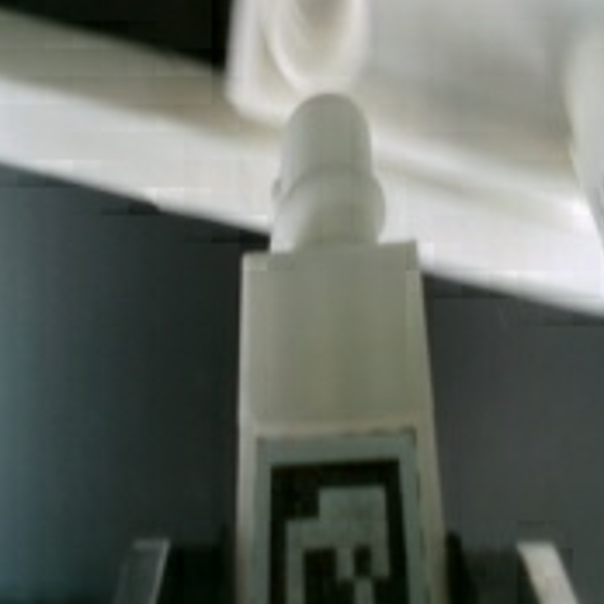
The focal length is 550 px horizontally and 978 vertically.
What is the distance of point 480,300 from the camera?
0.26 meters

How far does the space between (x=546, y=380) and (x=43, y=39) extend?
0.805 feet

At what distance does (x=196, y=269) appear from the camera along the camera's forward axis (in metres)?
0.26

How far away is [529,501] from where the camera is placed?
31.1 cm

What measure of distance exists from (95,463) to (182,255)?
0.10 m

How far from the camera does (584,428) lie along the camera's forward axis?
11.37 inches

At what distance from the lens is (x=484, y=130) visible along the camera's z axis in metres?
0.22

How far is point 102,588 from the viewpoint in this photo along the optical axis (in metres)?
0.36

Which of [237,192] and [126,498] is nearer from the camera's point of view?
[237,192]

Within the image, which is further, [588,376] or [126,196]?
[588,376]

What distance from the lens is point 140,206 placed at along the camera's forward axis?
249mm

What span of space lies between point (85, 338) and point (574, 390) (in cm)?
24.9

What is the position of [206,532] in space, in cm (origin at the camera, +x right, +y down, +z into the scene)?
(-5.8, 7.9, 33.3)

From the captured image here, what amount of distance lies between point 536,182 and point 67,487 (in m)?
0.27

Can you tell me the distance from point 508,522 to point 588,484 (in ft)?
0.14

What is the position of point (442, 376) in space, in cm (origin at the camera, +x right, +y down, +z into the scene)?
(7.1, 2.1, 27.9)

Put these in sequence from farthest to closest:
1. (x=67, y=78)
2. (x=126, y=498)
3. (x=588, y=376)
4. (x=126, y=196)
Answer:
1. (x=126, y=498)
2. (x=588, y=376)
3. (x=126, y=196)
4. (x=67, y=78)

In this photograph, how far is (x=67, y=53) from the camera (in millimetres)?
210

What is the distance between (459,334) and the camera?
269 mm

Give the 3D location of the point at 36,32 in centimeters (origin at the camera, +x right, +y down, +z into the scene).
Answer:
(-10.3, -5.9, 21.3)

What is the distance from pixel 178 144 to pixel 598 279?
166mm

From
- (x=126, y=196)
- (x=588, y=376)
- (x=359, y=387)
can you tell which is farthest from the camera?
(x=588, y=376)

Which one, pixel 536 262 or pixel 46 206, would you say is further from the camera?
pixel 46 206
